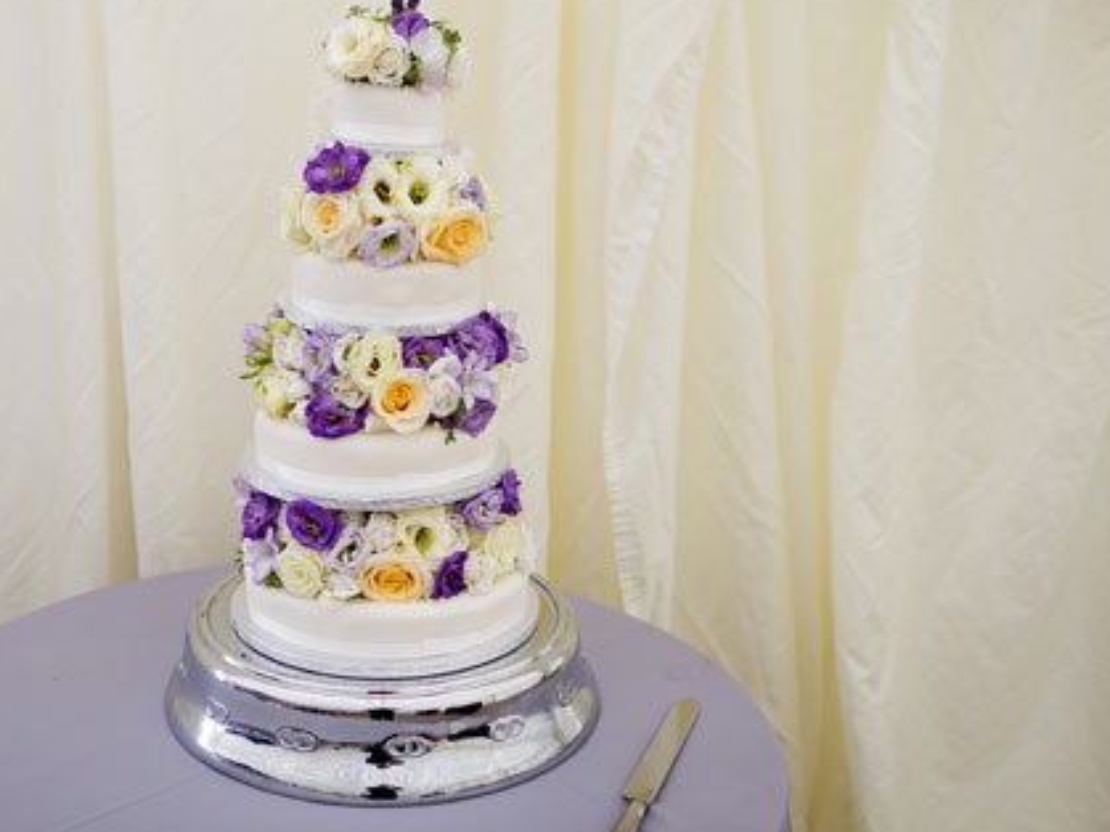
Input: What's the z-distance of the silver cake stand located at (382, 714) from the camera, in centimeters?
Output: 166cm
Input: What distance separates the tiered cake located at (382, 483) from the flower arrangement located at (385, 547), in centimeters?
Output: 6cm
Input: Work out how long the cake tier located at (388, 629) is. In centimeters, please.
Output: 28cm
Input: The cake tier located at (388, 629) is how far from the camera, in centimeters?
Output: 170cm
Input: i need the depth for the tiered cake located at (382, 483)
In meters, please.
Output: 1.69m
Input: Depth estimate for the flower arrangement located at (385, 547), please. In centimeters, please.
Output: 169cm
